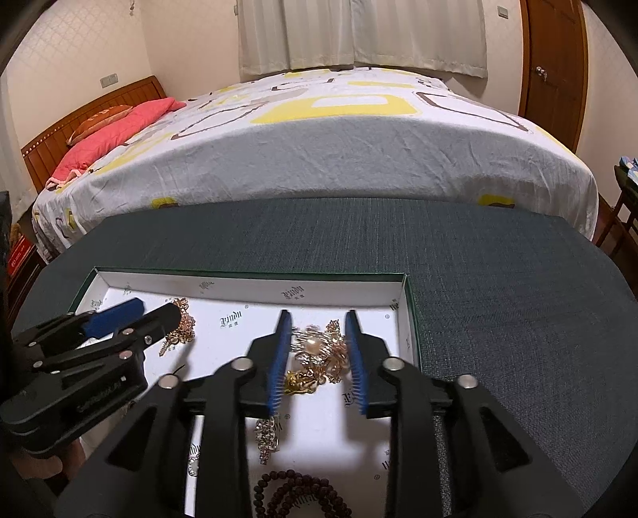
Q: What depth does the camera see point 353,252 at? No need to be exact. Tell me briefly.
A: Point 353,252 sits about 24 cm away.
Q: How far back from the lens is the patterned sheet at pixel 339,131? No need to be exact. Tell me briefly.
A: Close to 29 cm.
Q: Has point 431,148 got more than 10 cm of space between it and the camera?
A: yes
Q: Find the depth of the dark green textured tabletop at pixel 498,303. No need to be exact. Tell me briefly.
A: Close to 17 cm.
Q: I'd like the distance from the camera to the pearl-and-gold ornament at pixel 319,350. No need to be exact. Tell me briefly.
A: Roughly 15 cm.
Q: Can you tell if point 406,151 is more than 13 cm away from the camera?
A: yes
